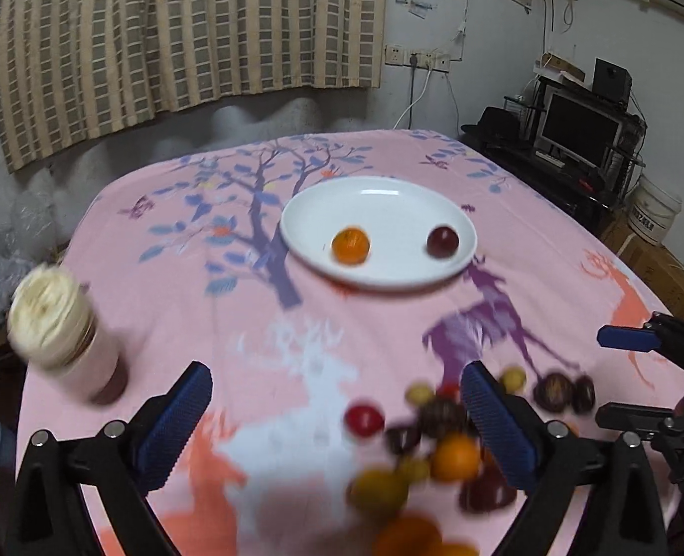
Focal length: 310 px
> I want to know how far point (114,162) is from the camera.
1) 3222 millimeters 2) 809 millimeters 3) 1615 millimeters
2) 809 millimeters
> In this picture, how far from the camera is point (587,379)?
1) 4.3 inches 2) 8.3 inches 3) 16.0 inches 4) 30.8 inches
2) 8.3 inches
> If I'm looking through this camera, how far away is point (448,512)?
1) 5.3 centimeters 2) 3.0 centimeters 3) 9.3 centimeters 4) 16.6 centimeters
4) 16.6 centimeters
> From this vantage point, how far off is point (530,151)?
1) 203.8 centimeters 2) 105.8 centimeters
2) 105.8 centimeters
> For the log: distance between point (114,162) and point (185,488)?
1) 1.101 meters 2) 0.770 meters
1) 1.101 meters
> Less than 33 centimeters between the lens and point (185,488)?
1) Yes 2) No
1) Yes
